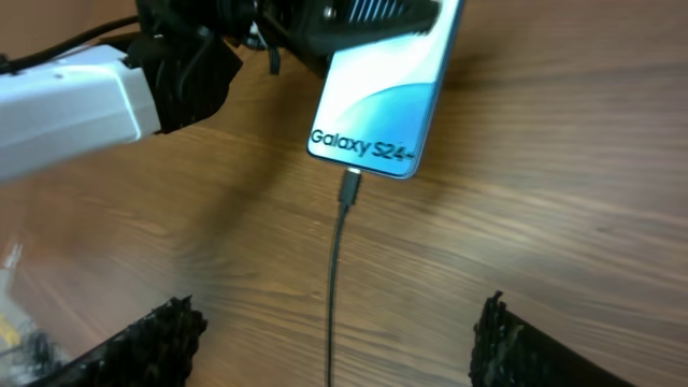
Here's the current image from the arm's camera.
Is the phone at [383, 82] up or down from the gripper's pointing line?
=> up
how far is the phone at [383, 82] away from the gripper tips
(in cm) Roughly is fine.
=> 16 centimeters
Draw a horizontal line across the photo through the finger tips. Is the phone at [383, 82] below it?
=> no
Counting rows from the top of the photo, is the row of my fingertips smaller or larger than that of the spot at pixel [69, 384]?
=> smaller
